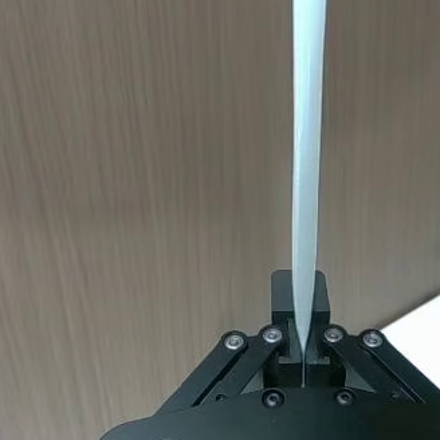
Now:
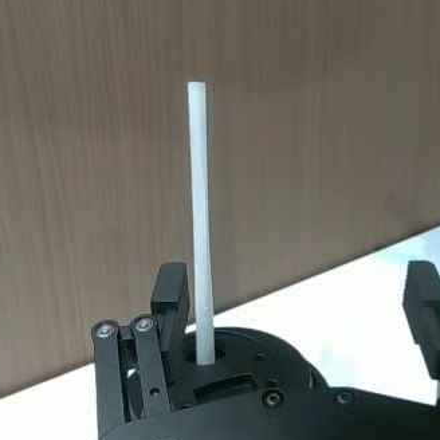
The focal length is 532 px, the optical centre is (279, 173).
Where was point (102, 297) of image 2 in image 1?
[135, 403]
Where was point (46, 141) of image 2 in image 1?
[65, 238]
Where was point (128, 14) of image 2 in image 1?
[159, 76]
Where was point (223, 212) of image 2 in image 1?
[267, 287]
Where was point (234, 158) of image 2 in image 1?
[279, 227]
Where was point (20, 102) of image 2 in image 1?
[33, 197]
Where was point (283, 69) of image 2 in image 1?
[332, 119]
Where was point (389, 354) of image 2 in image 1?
out of view
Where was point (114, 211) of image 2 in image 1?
[147, 305]
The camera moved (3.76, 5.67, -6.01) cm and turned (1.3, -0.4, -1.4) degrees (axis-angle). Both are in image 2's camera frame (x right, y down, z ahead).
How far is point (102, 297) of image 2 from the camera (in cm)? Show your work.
Same point in image 1: (135, 403)
Lens distortion: small
With the camera's turn undone = (135, 403) rotated by (-1.3, 0.4, 1.4) degrees = (132, 413)
Shift in y = 413 - 297 = 116 px
Pixels from centre = 413 - 173 = 240 px
Depth = (focal length × move down - pixels from centre × move ahead) / shift = (532 × 5.67 - 240 × (-6.01)) / 116 = (3016.44 - (-1442.4)) / 116 = 4458.84 / 116 = 38.4 cm
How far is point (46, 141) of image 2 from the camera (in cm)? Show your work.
Same point in image 1: (65, 238)
Lens distortion: small
With the camera's turn undone = (65, 238) rotated by (-1.3, 0.4, 1.4) degrees = (67, 245)
Shift in y = 245 - 141 = 104 px
Pixels from centre = 245 - 173 = 72 px
Depth = (focal length × move down - pixels from centre × move ahead) / shift = (532 × 5.67 - 72 × (-6.01)) / 104 = (3016.44 - (-432.72)) / 104 = 3449.16 / 104 = 33.2 cm
